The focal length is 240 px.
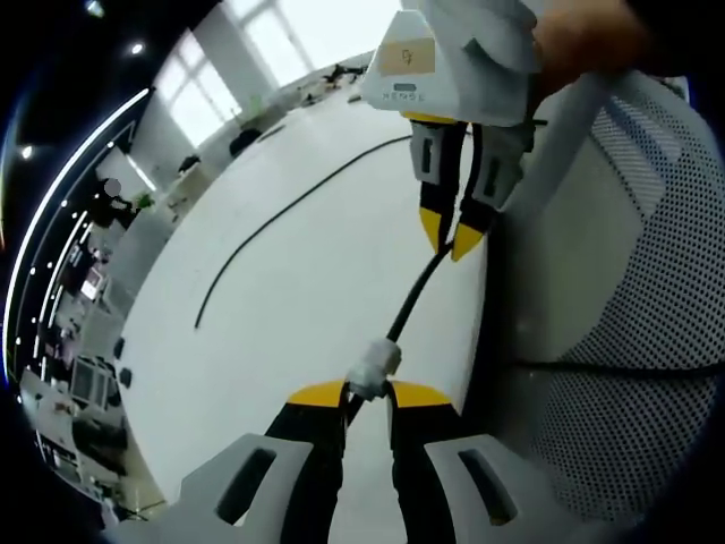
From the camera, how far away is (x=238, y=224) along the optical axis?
1.714ft

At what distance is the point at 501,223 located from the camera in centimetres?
25.8

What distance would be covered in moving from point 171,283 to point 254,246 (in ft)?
1.232

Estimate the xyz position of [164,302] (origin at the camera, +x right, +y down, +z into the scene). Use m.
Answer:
(-0.568, 0.078, 0.498)

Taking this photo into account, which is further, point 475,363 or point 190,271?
point 190,271

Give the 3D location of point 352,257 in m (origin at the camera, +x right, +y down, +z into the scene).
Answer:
(-0.018, -0.022, 0.318)

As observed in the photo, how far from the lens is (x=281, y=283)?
0.341 m

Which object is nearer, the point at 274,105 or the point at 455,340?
the point at 455,340

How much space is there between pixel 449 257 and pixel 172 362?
53.5cm

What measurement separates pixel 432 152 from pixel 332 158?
17.73 inches

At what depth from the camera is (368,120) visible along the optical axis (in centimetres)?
61.8

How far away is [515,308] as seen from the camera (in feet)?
0.655

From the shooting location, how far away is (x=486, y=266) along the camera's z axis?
0.781ft

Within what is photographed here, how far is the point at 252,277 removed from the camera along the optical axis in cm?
38.0

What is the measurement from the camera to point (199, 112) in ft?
7.486

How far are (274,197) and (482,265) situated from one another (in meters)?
0.476

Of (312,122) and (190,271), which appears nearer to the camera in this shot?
(190,271)
